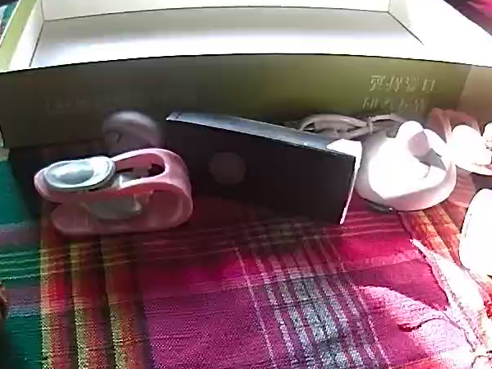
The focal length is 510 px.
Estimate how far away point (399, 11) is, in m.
0.290
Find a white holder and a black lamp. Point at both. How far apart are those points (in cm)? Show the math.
White holder: pixel (409, 169), depth ≈ 16.3 cm
Black lamp: pixel (265, 169), depth ≈ 16.4 cm
Gap in the image plane ≈ 5.2 cm
Depth gap = 16.4 - 16.3 = 0.1 cm
Straight-line distance = √(gap in the image plane² + depth gap²) = √(5.2² + 0.1²) = 5.2 cm
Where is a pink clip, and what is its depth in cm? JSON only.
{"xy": [113, 190], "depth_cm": 15.3}
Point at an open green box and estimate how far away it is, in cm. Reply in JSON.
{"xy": [232, 87], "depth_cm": 18.6}
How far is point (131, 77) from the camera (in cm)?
17.9
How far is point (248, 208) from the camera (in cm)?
17.5
